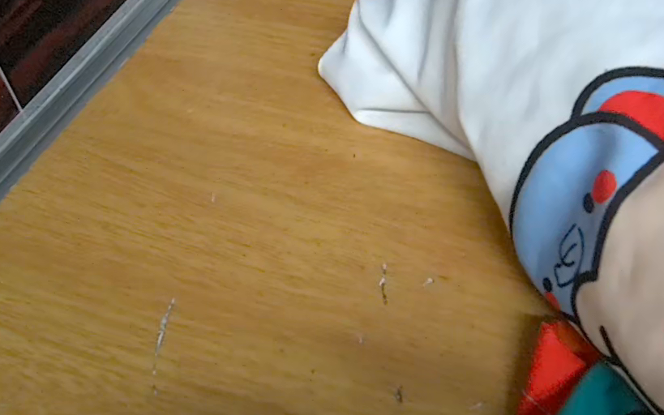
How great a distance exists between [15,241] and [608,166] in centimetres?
23.0

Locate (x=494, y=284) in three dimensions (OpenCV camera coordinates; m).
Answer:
(0.066, 0.030, 0.214)

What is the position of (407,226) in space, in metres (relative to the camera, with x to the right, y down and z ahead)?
(0.034, 0.009, 0.235)

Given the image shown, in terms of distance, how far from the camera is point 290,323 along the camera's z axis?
206mm

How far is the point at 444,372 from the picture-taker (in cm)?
19.1

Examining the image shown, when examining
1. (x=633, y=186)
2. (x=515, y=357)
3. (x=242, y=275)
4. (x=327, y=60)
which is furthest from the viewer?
(x=327, y=60)

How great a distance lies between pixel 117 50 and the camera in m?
0.378

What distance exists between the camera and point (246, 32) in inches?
13.15

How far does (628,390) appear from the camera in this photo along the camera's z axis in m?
0.157

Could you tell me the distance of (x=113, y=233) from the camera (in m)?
0.238

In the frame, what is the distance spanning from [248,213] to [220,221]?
13 millimetres

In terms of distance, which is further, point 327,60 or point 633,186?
point 327,60

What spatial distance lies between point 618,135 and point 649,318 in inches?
1.96

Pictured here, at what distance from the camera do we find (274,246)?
0.757 feet

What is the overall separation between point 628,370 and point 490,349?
0.055m

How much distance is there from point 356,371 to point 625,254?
0.096 meters

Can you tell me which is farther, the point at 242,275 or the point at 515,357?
the point at 242,275

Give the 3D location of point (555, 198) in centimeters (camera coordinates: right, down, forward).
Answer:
(7.2, -0.2, 17.2)

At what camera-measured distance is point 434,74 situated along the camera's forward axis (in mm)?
233

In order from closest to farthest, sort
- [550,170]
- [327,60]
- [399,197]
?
[550,170]
[399,197]
[327,60]

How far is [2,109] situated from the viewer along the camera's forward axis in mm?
342

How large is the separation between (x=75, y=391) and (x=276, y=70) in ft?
0.609

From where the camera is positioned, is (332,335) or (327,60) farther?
(327,60)
